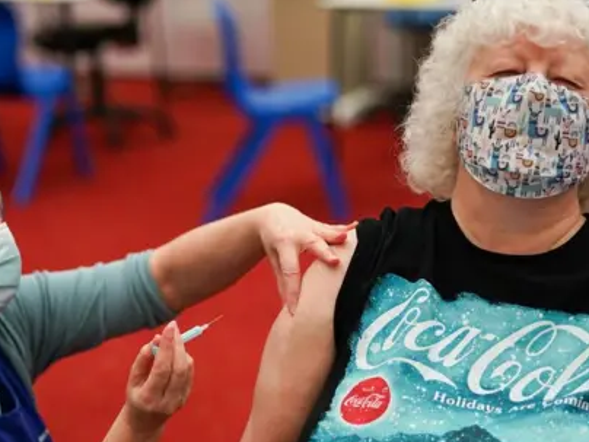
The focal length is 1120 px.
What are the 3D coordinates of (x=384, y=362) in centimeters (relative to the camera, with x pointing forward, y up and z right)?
(160, -20, 13)

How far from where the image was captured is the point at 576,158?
5.34 feet

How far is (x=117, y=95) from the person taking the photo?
308 inches

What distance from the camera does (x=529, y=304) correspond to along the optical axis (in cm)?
158

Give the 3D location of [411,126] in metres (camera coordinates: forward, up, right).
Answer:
(1.82, 0.15, 0.19)

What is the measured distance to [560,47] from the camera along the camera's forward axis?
5.46ft

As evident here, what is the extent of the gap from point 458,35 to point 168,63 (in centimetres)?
658

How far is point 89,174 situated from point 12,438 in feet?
13.9

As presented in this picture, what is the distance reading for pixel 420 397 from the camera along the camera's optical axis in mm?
1556

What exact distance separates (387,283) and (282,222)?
190 millimetres

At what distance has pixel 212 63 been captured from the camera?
317 inches

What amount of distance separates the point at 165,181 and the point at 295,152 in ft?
2.88

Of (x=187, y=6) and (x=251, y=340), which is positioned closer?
(x=251, y=340)

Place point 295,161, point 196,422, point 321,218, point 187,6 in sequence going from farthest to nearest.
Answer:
point 187,6 → point 295,161 → point 321,218 → point 196,422

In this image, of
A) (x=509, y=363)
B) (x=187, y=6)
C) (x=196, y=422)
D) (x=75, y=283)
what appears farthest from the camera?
(x=187, y=6)

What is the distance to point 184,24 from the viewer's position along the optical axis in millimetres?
7970

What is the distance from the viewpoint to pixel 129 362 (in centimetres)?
355

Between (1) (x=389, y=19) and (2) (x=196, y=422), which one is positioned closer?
(2) (x=196, y=422)

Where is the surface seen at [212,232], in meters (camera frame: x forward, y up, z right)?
(1.86, -0.02, -0.14)

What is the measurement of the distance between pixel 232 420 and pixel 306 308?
1.56 metres

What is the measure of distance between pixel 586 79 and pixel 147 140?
5079 millimetres

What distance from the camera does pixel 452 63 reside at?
1.75 metres

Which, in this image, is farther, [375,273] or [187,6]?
[187,6]
